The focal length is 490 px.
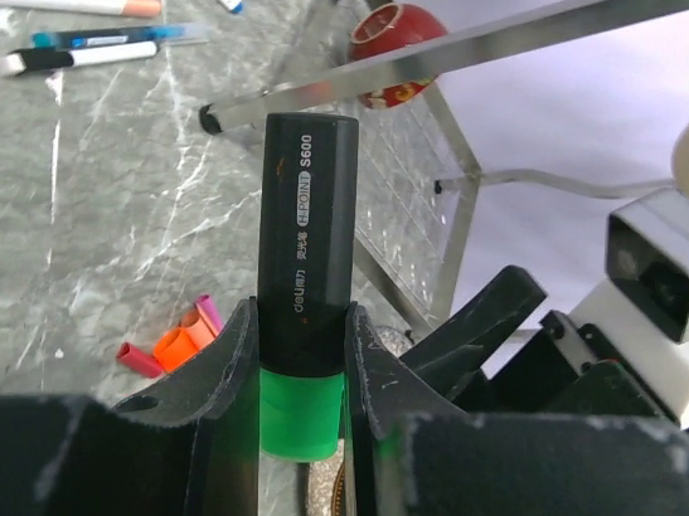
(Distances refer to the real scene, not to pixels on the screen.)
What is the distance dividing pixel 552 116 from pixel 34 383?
0.75 metres

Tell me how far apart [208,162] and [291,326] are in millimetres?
299

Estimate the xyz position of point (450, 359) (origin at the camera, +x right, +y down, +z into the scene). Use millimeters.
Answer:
(45, 43, 210)

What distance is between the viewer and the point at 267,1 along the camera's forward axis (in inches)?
18.24

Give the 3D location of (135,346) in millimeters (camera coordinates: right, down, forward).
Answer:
(-136, 58, 315)

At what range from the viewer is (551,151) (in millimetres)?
753

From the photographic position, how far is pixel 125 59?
32.9cm

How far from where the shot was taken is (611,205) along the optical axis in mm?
703

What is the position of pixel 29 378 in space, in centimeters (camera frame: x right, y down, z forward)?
(-17.4, 6.6, 26.5)

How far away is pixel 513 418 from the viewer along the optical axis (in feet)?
0.11

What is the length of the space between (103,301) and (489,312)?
9.14 inches

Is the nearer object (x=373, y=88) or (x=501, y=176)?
(x=373, y=88)

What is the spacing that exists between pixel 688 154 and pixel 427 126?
0.34 metres

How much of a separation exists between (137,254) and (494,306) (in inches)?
9.24

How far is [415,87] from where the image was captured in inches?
19.50

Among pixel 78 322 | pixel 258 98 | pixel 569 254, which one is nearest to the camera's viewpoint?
pixel 78 322

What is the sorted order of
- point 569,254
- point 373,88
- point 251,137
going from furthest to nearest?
point 569,254 > point 251,137 > point 373,88

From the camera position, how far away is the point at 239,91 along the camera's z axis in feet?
1.39

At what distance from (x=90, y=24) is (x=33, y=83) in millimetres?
61

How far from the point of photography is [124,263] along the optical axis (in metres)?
0.32

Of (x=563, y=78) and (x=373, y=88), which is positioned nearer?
(x=373, y=88)

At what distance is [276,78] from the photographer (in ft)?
1.53
